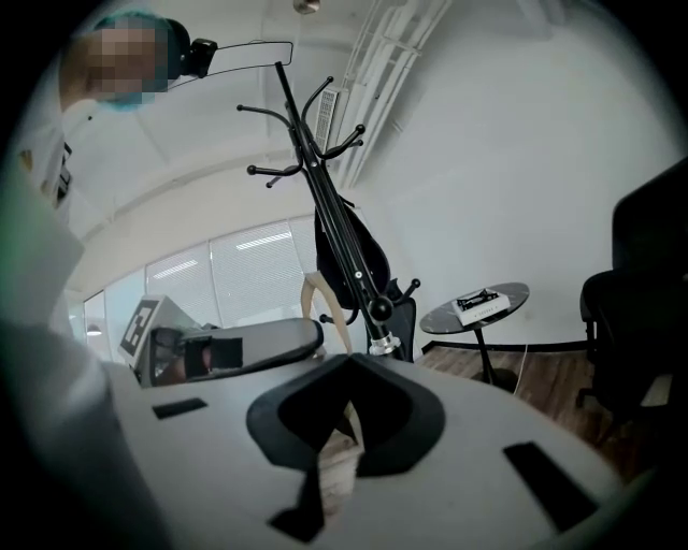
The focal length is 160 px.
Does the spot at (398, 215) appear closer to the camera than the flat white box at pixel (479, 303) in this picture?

Nope.

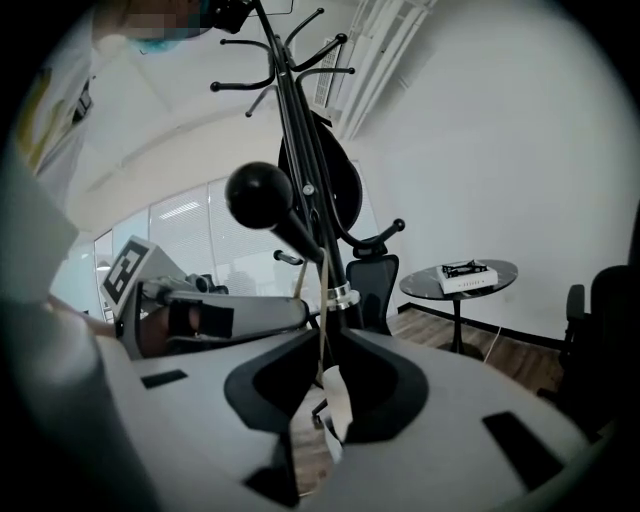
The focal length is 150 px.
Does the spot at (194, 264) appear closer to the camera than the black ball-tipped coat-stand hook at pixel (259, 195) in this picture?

Nope.

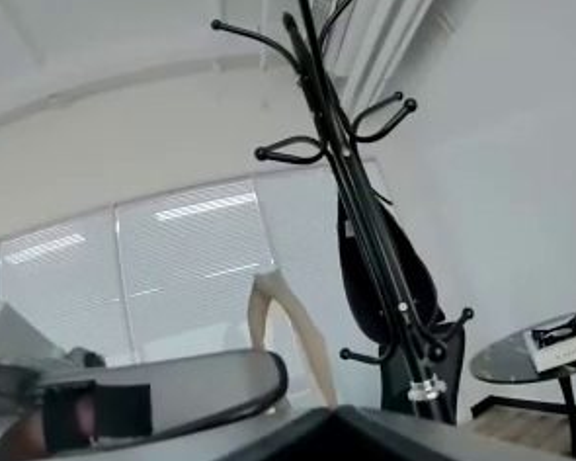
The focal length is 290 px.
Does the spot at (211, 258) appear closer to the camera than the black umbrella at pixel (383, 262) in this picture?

Nope.

